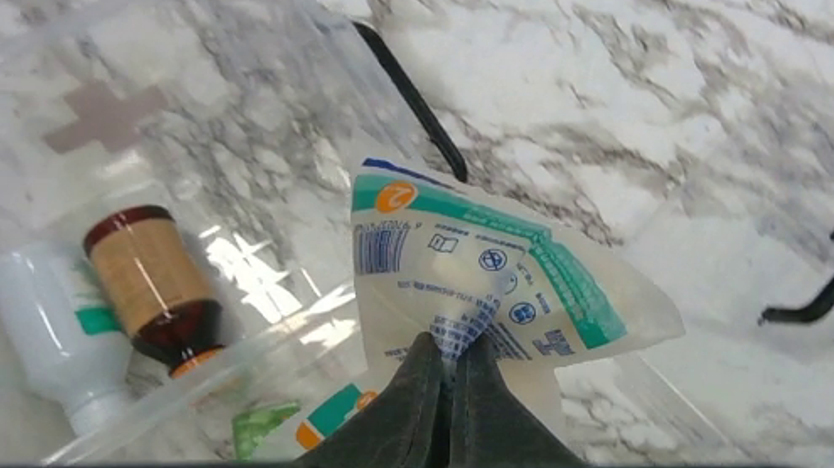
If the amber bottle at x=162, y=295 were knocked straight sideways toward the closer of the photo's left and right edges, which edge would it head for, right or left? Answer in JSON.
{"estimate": "left"}
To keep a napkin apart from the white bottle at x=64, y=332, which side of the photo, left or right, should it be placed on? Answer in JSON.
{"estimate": "right"}
